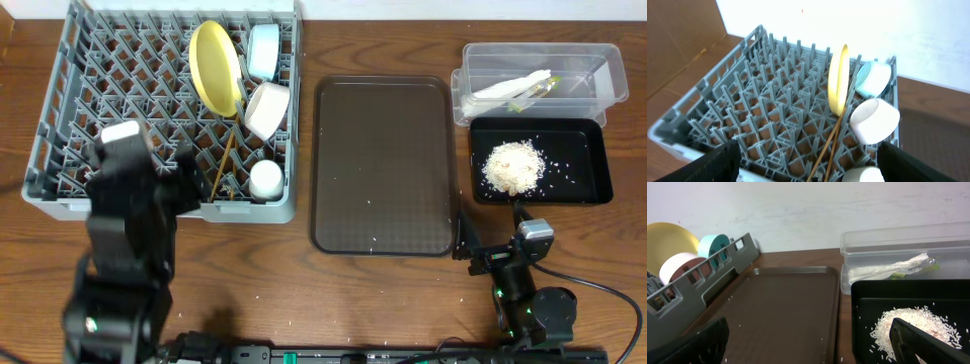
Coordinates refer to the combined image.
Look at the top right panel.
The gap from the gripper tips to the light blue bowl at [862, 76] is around 41.3 centimetres.
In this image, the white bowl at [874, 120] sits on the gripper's right.
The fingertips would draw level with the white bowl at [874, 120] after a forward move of 21.1 centimetres.
